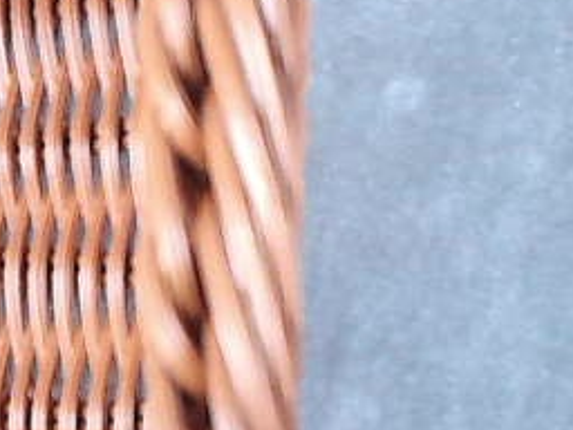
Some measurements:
<question>Can you estimate how far pixel 92,164 is from pixel 79,209? I need it in inches.</question>
<answer>0.3 in</answer>
<question>Find the depth of pixel 562,222. I need it in inches.</question>
<answer>10.2 in</answer>
<question>Tell me how far into the scene pixel 79,209 sits, measured from the camera. I need it in inches.</question>
<answer>7.2 in</answer>
<question>Tell me if pixel 368,254 is beyond 6.9 in from the camera.</question>
<answer>yes</answer>
<question>Estimate how far pixel 323,245 lies from pixel 562,222 in the physical scene. I need it in inches.</question>
<answer>2.4 in</answer>
<question>Tell me whether pixel 323,245 is closer to the camera than pixel 92,164.</question>
<answer>no</answer>
<question>What distance separates pixel 155,406 from the camera? I need it in inches.</question>
<answer>3.6 in</answer>
<question>need distance pixel 155,406 to pixel 368,254
I need it in inches.</question>
<answer>7.0 in</answer>
